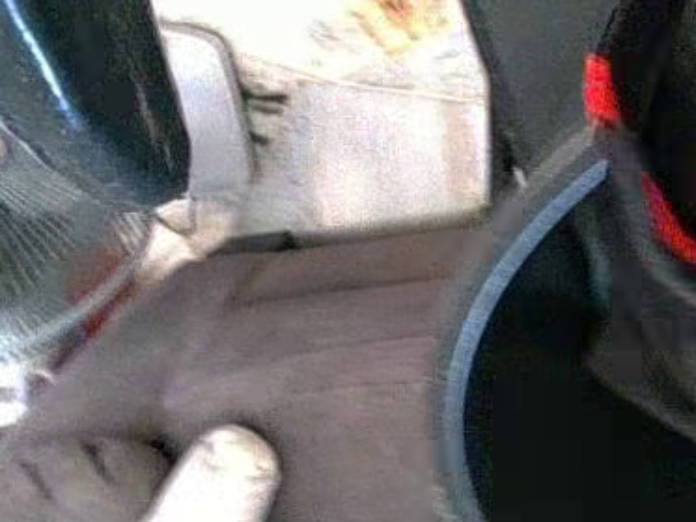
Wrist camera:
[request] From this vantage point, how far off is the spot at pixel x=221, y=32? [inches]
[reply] 35.6 inches.
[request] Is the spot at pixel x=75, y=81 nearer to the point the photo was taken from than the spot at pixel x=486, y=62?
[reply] Yes.
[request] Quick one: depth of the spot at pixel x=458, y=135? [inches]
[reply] 34.6 inches.
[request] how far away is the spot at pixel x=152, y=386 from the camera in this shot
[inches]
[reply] 31.3 inches.
